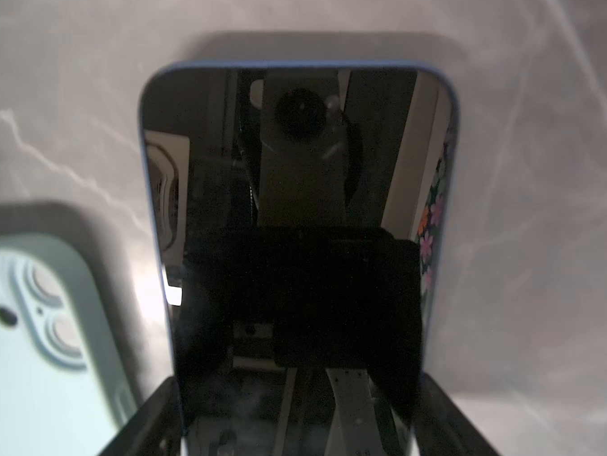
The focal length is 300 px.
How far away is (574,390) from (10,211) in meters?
0.181

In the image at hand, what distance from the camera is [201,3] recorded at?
6.8 cm

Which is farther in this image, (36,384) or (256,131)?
(36,384)

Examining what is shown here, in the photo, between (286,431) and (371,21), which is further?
(286,431)

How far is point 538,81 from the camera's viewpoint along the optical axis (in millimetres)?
74

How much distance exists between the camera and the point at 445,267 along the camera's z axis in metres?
0.089

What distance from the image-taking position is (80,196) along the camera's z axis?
0.083 meters

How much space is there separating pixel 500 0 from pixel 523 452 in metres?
0.132

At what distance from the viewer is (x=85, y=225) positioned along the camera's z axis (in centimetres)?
8.5

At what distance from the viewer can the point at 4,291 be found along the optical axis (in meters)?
0.092

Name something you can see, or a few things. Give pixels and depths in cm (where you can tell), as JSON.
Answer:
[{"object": "phone", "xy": [300, 192]}, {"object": "table", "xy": [542, 238], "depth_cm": 8.6}]

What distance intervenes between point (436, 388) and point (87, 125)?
115mm

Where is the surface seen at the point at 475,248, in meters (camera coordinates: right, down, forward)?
(0.048, 0.005, 0.087)

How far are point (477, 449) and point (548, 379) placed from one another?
55 millimetres

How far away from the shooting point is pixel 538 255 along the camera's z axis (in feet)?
0.287

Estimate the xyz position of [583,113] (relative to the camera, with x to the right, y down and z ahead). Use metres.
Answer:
(0.069, -0.027, 0.076)

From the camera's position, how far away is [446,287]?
91 mm
